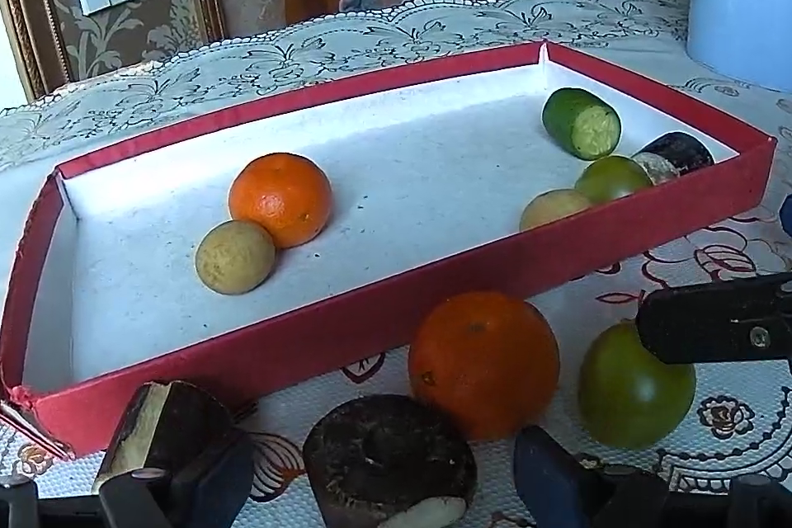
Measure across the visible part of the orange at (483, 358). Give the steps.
Real span ≈ 4.2 cm
Endpoints: (428, 316), (545, 407)
Apparent span = sqrt((545 - 428)^2 + (407 - 316)^2) = 148 px
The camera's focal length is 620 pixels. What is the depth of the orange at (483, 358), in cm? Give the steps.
Depth = focal length * real span / apparent span = 620 * 4.2 / 148 = 17.6 cm
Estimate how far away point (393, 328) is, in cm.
19.6
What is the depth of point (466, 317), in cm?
17.0
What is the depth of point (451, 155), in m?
0.319
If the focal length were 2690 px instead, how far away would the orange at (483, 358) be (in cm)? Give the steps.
Depth = focal length * real span / apparent span = 2690 * 4.2 / 148 = 76.3 cm
